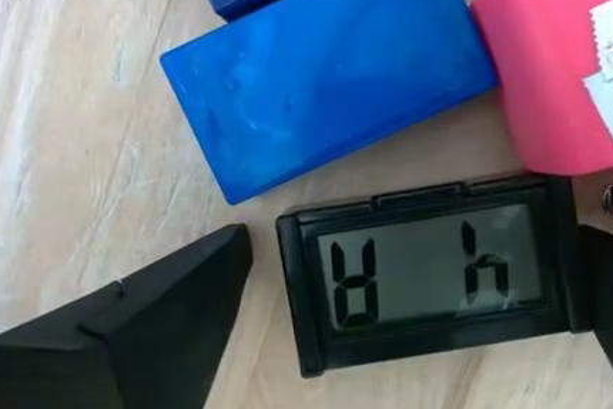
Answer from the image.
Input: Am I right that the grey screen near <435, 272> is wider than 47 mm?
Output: no
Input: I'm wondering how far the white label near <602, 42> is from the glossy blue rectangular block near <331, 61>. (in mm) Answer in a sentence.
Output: The vector from the glossy blue rectangular block near <331, 61> to the white label near <602, 42> has a length of 46 mm.
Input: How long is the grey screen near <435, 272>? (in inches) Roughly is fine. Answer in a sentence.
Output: The longest visible dimension of the grey screen near <435, 272> is 2 in.
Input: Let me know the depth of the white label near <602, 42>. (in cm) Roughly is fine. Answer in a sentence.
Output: Measured from the camera, the white label near <602, 42> is 7 cm away.
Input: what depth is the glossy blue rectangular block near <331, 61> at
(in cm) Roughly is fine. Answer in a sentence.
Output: The glossy blue rectangular block near <331, 61> lies at roughly 9 cm from the camera.
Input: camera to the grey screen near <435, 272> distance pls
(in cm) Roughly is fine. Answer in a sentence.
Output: The estimated depth of the grey screen near <435, 272> from the camera is 9 cm.
